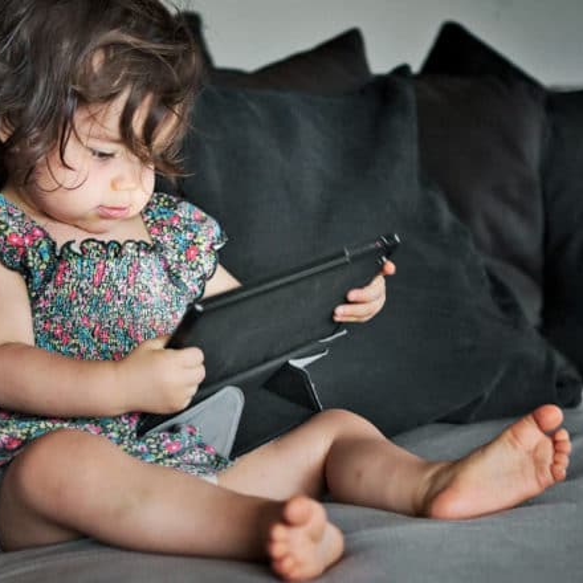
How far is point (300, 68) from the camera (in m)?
1.877
